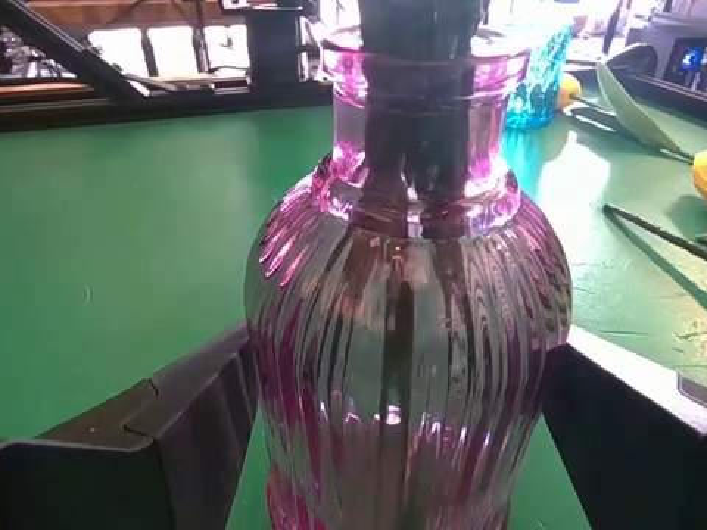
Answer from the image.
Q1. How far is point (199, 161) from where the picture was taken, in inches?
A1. Estimated at 14 in.

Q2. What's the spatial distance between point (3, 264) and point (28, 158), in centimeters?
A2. It comes to 16 cm.

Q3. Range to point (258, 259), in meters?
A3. It's about 0.09 m away.

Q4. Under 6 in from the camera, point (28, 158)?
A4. No

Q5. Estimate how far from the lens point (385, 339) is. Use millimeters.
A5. The depth is 76 mm.

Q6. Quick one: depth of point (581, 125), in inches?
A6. I'd say 17 in.

